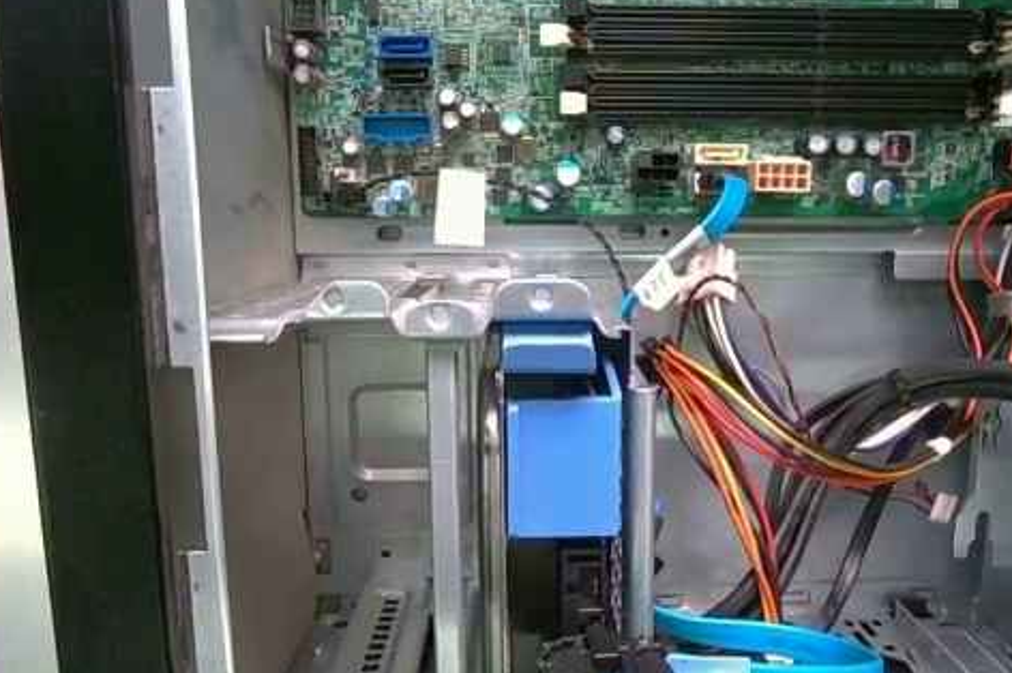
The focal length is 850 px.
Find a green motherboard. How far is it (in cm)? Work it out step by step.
Location: (592, 20)
Edge pixels: (286, 27), (998, 27)
Apparent span = 998 - 286 = 712 px
Physical span ≈ 23.4 cm
Distance = focal length × physical span / apparent span = 850 × 23.4 / 712 = 27.9 cm
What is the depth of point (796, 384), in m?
0.32
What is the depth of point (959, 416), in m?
0.27
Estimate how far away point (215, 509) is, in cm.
14.8
